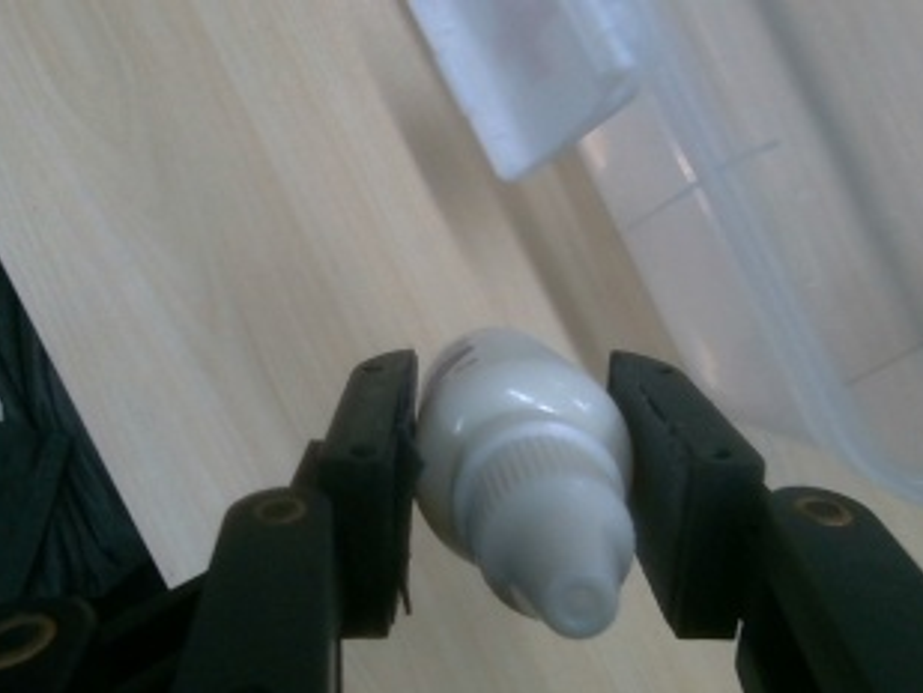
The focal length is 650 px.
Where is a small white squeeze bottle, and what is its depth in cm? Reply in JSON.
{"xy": [521, 455], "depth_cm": 7.7}
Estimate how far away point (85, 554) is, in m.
0.362
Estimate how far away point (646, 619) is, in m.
0.255
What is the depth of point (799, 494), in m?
0.071
